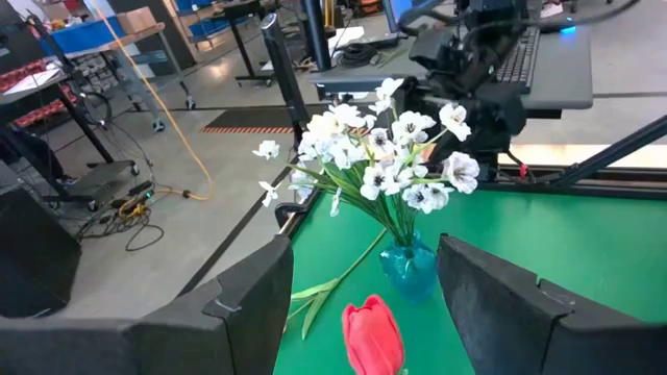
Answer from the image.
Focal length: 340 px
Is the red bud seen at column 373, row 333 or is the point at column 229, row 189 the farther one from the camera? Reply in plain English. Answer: The farther one is the point at column 229, row 189.
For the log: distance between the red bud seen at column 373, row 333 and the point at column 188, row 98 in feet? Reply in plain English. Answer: Close to 15.8 ft.
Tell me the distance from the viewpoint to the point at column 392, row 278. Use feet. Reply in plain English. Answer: 1.7 ft.
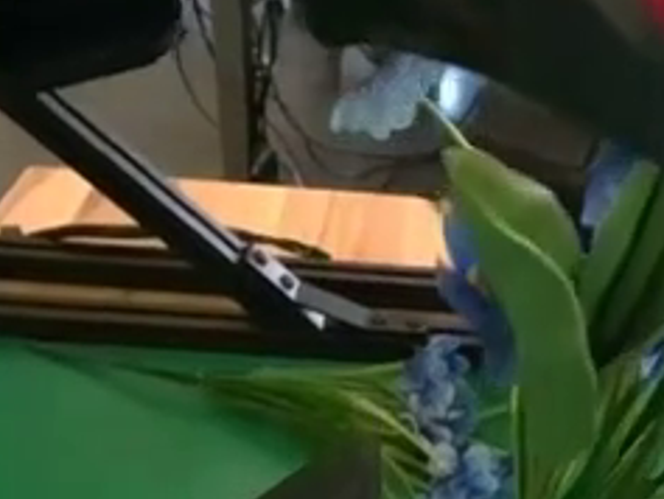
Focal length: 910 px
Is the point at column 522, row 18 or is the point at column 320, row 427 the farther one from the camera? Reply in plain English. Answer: The farther one is the point at column 320, row 427.
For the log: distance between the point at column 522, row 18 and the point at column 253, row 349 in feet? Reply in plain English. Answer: Close to 1.4 ft.
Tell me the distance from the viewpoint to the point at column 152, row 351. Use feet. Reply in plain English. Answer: 1.7 ft.
